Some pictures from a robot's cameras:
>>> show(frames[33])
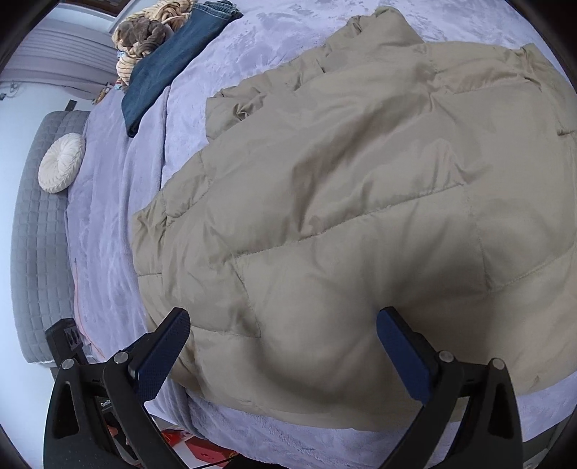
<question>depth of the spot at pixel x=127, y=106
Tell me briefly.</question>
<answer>It's about 465 millimeters away.</answer>
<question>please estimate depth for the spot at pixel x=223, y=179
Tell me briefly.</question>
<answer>Depth: 147 millimeters.</answer>
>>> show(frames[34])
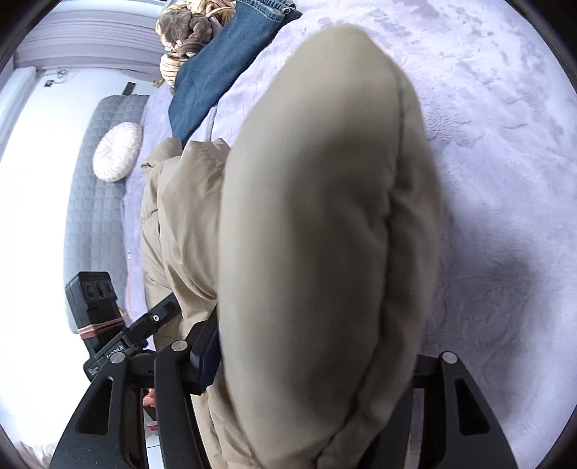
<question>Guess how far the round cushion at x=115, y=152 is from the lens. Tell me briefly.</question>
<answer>901 millimeters.</answer>
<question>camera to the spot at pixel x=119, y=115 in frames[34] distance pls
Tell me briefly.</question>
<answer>About 1048 millimeters.</answer>
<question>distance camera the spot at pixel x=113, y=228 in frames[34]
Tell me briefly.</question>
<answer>Roughly 1003 millimeters from the viewpoint.</answer>
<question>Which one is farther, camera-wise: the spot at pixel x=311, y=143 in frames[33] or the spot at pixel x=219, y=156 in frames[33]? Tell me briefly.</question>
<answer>The spot at pixel x=219, y=156 in frames[33], I'd say.</answer>
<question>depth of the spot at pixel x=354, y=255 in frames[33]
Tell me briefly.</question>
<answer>About 106 millimeters.</answer>
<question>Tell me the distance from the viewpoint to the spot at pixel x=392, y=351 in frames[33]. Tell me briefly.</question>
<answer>I'd say 83 millimeters.</answer>
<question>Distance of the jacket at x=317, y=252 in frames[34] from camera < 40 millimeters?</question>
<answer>No</answer>
